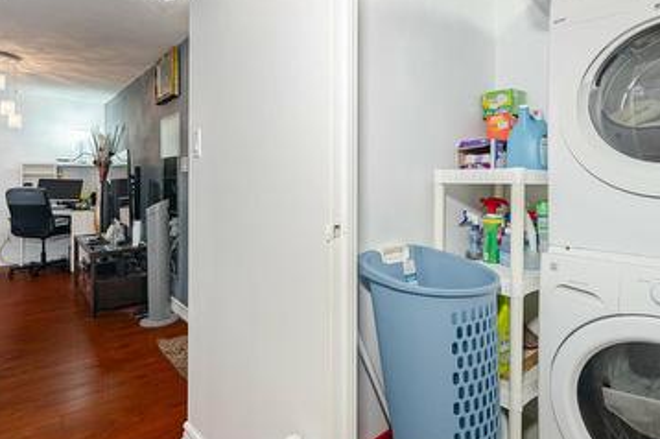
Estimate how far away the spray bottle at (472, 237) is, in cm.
136.8
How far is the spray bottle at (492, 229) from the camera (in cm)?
128.1
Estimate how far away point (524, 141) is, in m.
1.237
